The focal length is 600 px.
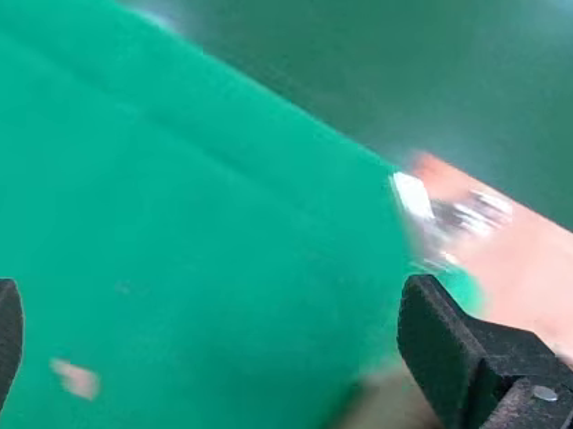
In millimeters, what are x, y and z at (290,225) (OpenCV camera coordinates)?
(1, 9, 456)

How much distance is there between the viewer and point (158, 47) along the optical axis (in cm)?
49.7

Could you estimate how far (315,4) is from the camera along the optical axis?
52.3 cm

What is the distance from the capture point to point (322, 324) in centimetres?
43.5

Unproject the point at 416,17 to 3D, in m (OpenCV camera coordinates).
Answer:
(0.100, -0.157, 0.522)

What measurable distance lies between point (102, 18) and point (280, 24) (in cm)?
14.9

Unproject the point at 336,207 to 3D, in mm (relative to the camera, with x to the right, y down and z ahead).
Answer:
(34, -4, 462)

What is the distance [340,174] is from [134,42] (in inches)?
7.97

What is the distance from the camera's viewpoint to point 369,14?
0.521 metres

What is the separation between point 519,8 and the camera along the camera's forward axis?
0.528m

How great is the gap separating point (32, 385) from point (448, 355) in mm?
368

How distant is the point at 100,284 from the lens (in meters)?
0.436

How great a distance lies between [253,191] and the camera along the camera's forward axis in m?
0.462

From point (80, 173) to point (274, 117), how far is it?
0.158 meters

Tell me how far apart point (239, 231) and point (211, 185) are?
0.138 ft

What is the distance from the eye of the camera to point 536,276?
18.02 inches

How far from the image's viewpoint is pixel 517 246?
0.467m

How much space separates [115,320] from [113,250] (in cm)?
5.4
